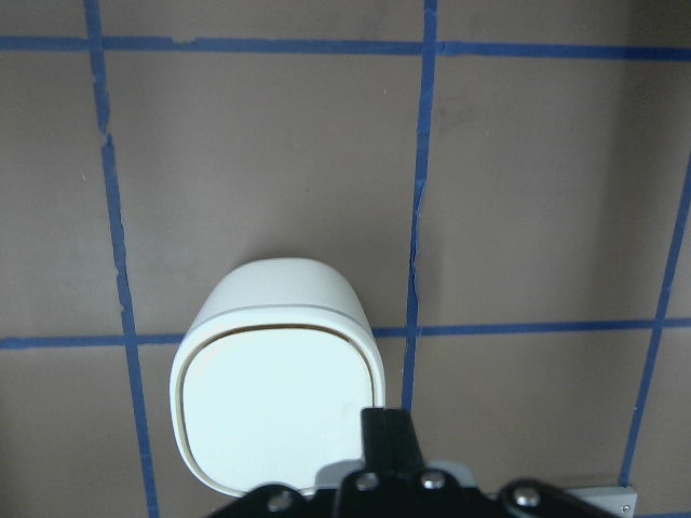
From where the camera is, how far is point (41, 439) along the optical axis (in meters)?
0.446

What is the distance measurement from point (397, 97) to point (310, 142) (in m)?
0.075

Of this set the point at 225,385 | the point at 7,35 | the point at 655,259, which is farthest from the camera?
the point at 655,259

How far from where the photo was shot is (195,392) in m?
0.292

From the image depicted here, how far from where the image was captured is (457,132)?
393 millimetres

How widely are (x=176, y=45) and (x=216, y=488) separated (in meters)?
0.302

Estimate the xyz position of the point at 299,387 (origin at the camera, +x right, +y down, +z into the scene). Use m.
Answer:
(-0.031, 0.078, 0.295)

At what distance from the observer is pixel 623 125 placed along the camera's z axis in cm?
40.2

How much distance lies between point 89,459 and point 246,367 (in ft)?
0.899

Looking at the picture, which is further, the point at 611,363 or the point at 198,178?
the point at 611,363

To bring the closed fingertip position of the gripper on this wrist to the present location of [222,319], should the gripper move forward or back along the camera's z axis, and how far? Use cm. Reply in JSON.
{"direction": "forward", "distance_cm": 13.0}

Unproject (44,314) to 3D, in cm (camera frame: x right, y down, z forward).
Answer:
(-25.4, 4.9, 41.1)

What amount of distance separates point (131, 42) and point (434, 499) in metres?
0.364

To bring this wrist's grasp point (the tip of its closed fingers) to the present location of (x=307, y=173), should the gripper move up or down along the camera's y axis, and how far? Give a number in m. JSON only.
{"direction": "up", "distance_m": 0.125}

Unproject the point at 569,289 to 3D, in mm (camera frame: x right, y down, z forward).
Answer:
(194, 30, 444)

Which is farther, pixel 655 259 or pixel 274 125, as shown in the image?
pixel 655 259

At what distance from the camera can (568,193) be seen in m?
0.416

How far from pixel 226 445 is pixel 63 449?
0.245 metres

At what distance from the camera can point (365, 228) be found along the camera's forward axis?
41.1cm

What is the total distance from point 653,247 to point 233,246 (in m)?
0.363

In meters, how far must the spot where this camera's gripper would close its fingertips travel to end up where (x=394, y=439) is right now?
0.027

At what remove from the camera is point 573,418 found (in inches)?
19.21

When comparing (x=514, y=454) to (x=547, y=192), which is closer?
(x=547, y=192)

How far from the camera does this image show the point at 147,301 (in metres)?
0.415

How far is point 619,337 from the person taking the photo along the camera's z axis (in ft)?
1.523

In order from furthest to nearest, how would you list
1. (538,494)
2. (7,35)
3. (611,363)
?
(611,363) → (7,35) → (538,494)

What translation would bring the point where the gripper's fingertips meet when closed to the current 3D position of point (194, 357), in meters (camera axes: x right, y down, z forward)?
(-0.101, -0.001, 0.127)
